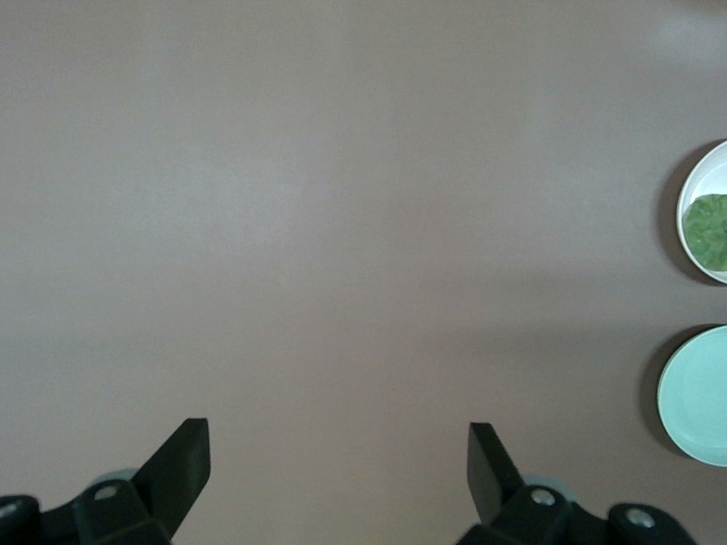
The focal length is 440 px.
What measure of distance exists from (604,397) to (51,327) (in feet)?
2.59

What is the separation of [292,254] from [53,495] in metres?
0.51

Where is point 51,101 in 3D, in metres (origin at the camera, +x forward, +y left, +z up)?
(0.597, 0.432, 0.241)

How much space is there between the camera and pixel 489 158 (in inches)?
23.10

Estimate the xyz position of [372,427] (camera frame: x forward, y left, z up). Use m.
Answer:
(0.623, -0.007, -0.213)

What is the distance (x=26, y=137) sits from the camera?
1.977 ft

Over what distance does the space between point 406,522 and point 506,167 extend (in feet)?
1.71

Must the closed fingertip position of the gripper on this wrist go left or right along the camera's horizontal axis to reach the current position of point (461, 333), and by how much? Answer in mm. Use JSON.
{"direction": "right", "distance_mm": 141}

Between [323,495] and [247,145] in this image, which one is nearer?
[247,145]

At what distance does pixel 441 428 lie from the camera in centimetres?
62.0

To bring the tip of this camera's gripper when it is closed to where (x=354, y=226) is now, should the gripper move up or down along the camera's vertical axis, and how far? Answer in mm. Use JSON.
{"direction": "up", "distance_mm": 131}

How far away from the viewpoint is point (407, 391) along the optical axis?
61.7cm

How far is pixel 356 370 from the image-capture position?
2.024 ft

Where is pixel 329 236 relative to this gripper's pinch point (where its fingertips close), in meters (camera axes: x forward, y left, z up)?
(0.439, 0.040, 0.118)

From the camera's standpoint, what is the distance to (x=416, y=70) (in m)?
0.58

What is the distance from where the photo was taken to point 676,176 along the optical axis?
582 mm

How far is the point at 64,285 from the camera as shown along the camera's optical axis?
619 millimetres

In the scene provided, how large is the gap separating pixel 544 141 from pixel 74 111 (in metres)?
0.64

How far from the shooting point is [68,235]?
2.009 feet

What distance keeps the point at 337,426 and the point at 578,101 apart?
550mm

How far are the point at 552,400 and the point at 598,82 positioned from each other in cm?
43.3

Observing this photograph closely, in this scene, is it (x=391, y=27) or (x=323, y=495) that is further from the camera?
(x=323, y=495)

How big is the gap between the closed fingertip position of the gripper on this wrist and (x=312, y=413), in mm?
483

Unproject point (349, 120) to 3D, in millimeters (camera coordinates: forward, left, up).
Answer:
(588, 24, 209)

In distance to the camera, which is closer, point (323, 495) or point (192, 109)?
point (192, 109)
